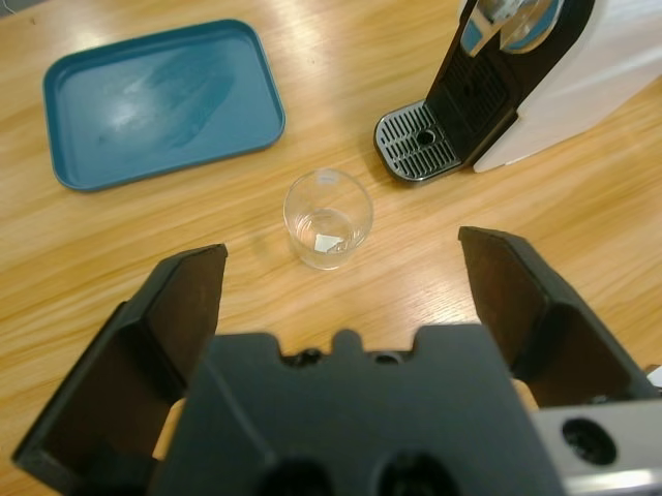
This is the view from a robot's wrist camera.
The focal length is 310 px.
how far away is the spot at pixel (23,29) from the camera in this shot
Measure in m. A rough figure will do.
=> Maybe 0.34 m.
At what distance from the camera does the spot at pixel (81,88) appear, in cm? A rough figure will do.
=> Maybe 33 cm.
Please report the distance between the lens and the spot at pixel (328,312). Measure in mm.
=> The depth is 307 mm.
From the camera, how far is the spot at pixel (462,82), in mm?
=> About 273 mm.
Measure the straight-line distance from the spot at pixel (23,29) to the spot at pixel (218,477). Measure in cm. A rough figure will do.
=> The distance is about 56 cm.
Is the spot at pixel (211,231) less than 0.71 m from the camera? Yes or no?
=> yes
